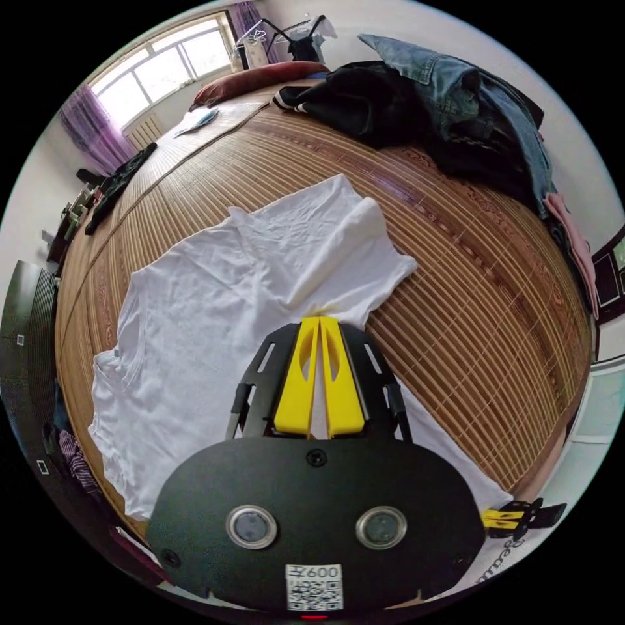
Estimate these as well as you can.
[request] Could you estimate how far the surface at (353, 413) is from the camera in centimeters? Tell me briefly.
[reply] The surface at (353, 413) lies at roughly 6.7 centimeters from the camera.
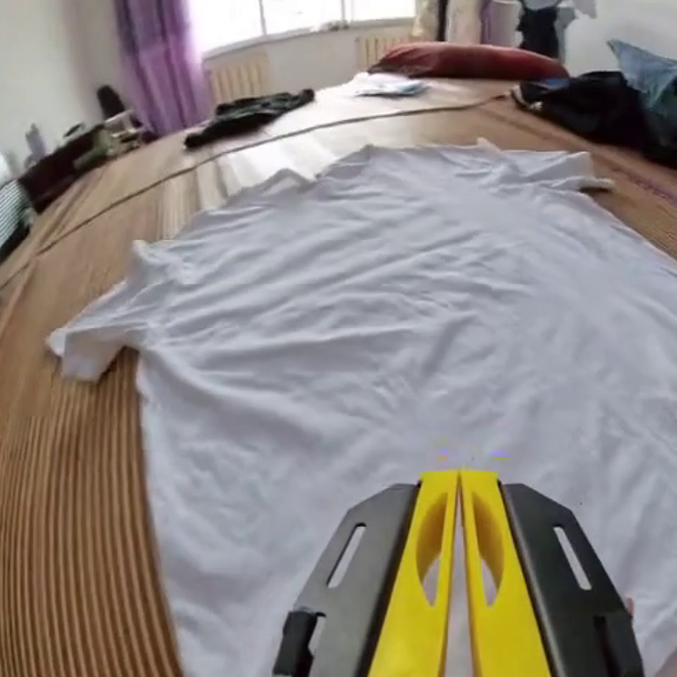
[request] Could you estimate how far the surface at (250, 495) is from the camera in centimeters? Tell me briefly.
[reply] The surface at (250, 495) lies at roughly 30.5 centimeters from the camera.
